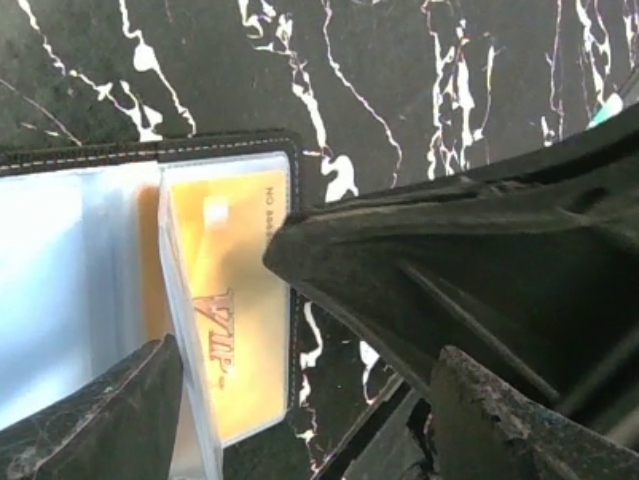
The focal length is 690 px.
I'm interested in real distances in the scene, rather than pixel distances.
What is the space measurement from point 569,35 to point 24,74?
0.300 m

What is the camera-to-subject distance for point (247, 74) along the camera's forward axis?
0.700 ft

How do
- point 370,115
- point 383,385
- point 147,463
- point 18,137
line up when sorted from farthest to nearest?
point 383,385 > point 370,115 > point 18,137 > point 147,463

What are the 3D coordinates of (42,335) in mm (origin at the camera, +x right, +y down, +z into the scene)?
(-68, 23, 167)

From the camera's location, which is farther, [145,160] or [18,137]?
[145,160]

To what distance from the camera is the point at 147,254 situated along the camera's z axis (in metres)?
0.188

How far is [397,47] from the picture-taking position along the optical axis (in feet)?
0.870

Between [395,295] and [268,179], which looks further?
[268,179]

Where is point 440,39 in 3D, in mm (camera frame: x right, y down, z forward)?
(49, -82, 286)

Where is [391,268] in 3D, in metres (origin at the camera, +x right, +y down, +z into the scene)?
(0.017, 0.007, 0.165)

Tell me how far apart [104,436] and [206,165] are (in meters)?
0.115

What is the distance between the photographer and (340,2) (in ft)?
0.780

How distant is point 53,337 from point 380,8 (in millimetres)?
163

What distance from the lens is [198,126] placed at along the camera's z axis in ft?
0.666

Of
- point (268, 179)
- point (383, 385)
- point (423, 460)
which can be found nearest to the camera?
point (268, 179)

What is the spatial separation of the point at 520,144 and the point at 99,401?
0.293m

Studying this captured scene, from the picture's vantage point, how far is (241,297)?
0.215 m

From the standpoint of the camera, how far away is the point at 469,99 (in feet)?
1.019

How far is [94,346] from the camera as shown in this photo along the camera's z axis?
17.8cm

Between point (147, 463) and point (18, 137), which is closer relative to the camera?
point (147, 463)

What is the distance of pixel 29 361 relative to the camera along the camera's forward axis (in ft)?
0.542

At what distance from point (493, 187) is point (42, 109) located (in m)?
0.110

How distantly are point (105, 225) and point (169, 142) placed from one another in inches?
1.29
